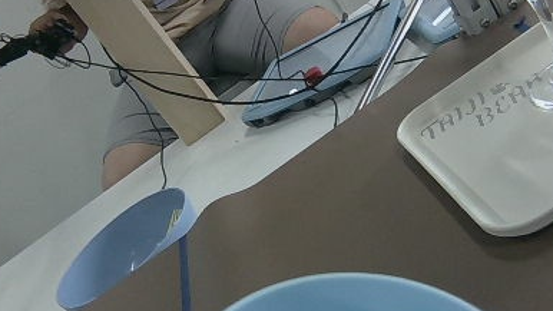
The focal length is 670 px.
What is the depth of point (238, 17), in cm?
154.8
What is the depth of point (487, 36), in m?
0.647
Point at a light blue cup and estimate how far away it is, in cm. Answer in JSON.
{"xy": [158, 219], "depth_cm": 89.0}
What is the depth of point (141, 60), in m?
1.233
